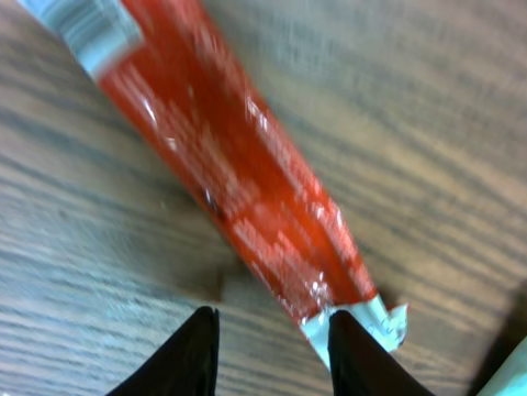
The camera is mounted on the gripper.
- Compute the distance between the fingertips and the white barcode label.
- 8.4 centimetres.
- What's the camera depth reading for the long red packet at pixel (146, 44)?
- 7.9 centimetres.
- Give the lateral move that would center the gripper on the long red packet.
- 2.9 centimetres to the left.
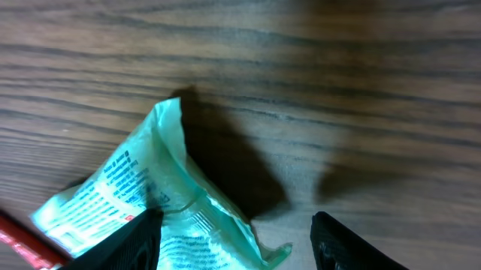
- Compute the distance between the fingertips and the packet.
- 3.9 centimetres.
